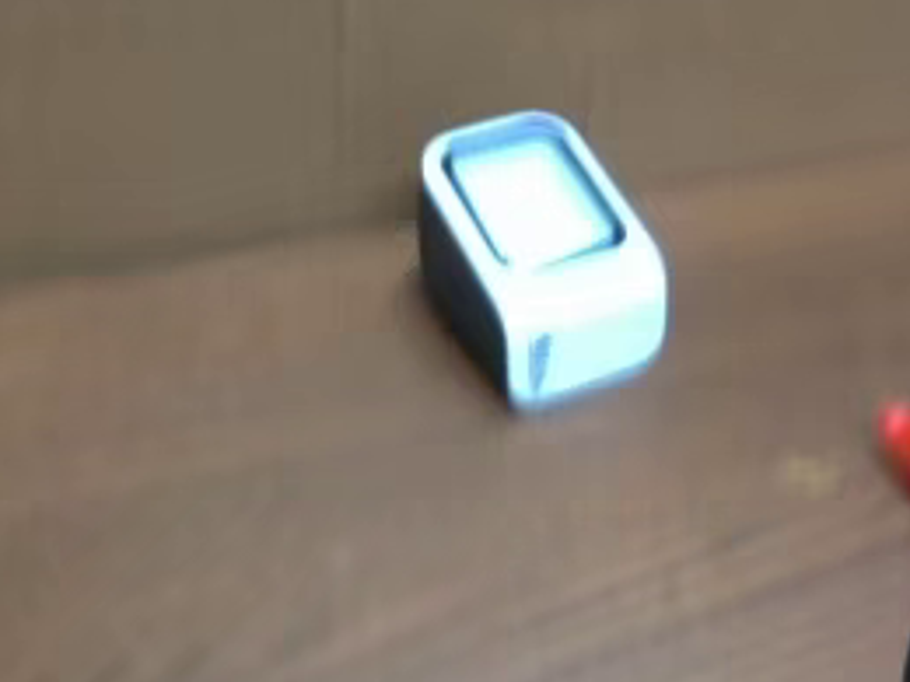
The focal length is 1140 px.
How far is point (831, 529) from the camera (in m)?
0.483
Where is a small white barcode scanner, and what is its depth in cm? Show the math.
Position in the image: (544, 264)
Edge pixels: (446, 134), (620, 380)
Size in the image = √((620 - 446)² + (380 - 134)²) = 301 px
Real size ≈ 14.8 cm
Depth = focal length × real size / size in the image = 1140 × 14.8 / 301 = 56.1 cm
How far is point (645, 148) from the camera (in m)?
0.688
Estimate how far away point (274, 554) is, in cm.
48.6
